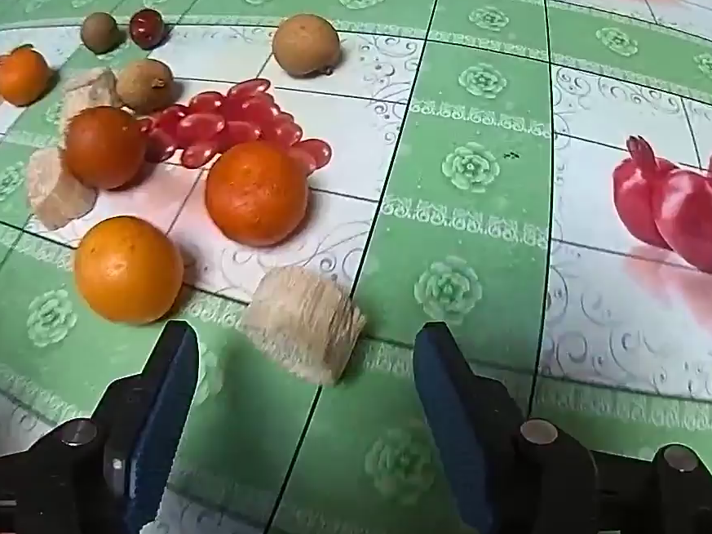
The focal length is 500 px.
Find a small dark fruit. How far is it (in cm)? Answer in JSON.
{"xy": [144, 26], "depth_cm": 24.4}
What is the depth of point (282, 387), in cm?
13.6
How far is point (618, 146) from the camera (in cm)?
16.7
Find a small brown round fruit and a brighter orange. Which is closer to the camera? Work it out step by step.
Small brown round fruit: pixel (307, 45), depth ≈ 19.9 cm
Brighter orange: pixel (126, 262), depth ≈ 13.7 cm
Comparison: 13.7 < 19.9
Closer: brighter orange
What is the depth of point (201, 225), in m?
0.174
